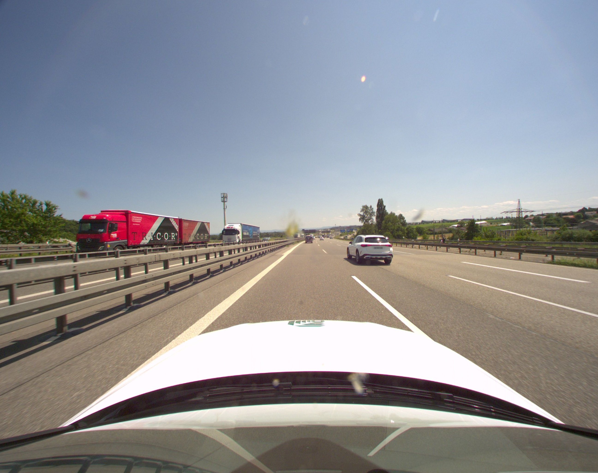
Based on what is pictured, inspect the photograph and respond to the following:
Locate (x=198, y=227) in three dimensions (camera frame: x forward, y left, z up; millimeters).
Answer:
(33056, 15473, 1058)

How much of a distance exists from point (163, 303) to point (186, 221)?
27861 mm

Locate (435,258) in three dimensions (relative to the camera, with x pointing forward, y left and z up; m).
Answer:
(15.60, -9.20, -1.58)

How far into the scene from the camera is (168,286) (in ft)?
23.0

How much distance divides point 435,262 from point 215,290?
12049 mm

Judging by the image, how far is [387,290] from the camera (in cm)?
627

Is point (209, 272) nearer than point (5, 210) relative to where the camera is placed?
Yes

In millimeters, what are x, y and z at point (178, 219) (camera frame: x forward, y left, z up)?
(28036, 15654, 1895)

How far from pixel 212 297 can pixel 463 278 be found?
8.44m

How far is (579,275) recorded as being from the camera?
868cm

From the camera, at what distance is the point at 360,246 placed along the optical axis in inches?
476

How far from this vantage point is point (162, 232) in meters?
25.1

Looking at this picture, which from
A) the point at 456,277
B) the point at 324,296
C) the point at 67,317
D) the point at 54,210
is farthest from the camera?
the point at 54,210

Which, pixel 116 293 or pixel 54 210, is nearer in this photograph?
pixel 116 293

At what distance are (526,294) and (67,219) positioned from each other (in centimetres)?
5109

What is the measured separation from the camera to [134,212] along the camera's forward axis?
21.6 meters

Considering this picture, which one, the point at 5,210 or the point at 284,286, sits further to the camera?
the point at 5,210

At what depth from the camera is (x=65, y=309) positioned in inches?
129

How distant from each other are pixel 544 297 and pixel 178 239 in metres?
31.2

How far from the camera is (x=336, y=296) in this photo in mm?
5699

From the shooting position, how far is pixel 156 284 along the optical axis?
17.4 ft

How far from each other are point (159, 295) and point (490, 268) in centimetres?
1360

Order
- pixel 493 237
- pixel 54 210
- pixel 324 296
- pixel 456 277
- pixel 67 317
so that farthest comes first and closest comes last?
1. pixel 493 237
2. pixel 54 210
3. pixel 456 277
4. pixel 324 296
5. pixel 67 317
